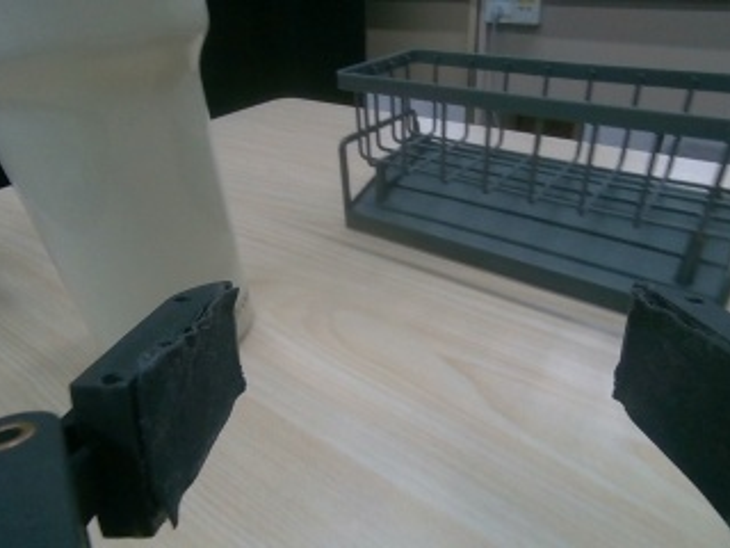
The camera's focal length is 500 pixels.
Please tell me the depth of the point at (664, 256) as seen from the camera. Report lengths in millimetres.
258
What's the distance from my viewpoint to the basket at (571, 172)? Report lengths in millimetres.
339
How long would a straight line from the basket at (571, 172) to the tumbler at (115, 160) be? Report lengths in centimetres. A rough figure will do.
28
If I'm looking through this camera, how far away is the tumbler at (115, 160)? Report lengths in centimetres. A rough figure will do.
18
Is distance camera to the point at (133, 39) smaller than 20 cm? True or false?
True.
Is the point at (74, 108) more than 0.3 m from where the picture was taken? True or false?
False.
